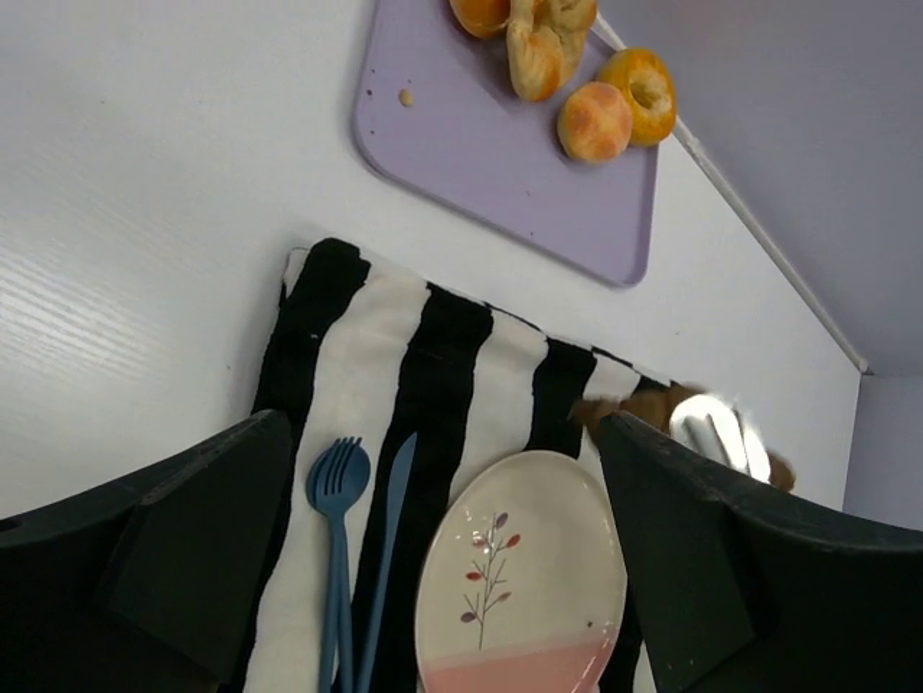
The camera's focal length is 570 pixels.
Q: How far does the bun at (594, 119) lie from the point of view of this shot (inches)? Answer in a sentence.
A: Looking through the camera, the bun at (594, 119) is about 18.0in away.
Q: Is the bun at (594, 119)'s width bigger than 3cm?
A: Yes
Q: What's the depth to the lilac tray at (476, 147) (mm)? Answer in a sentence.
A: The camera sees the lilac tray at (476, 147) at a depth of 426mm.
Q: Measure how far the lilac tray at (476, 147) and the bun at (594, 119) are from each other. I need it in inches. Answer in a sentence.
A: distance from the lilac tray at (476, 147) to the bun at (594, 119) is roughly 4.2in
